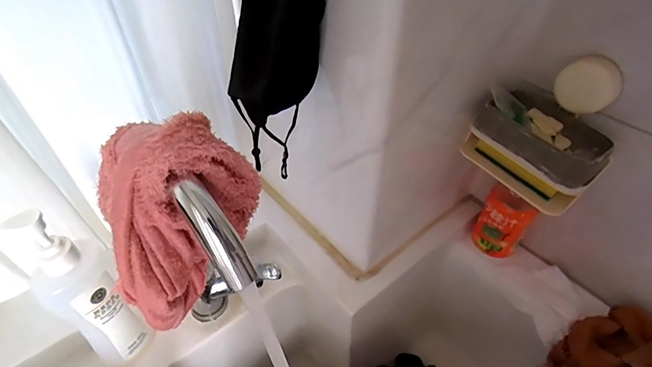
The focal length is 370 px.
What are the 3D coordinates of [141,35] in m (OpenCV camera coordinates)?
(-0.220, -0.177, 0.442)

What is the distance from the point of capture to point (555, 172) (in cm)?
35.6

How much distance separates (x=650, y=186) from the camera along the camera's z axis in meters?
0.40

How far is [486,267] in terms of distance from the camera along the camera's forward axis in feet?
1.71

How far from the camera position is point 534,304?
18.72 inches

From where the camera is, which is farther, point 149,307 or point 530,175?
point 530,175

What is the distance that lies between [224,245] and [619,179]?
0.43 m

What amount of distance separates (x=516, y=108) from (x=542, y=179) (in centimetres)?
8.4

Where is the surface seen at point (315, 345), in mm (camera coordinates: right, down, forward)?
(-17, 252, 576)

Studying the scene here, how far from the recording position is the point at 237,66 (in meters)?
0.35

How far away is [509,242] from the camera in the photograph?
491 millimetres

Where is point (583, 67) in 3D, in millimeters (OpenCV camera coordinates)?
(242, -109, 349)

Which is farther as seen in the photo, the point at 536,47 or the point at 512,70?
the point at 512,70

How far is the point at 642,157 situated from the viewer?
1.242 feet

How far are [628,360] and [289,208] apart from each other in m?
0.44

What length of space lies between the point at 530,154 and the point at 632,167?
130 millimetres

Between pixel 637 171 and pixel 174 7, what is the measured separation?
531 millimetres

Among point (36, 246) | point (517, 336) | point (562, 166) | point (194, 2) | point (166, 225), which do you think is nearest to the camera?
point (166, 225)

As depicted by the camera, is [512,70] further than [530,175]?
Yes

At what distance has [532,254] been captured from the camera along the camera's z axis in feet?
1.74

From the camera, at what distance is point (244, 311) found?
50.2 cm

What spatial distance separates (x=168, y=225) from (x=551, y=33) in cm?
40.5

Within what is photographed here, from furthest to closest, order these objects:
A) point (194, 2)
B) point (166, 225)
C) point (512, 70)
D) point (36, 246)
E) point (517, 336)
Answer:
1. point (517, 336)
2. point (512, 70)
3. point (194, 2)
4. point (36, 246)
5. point (166, 225)
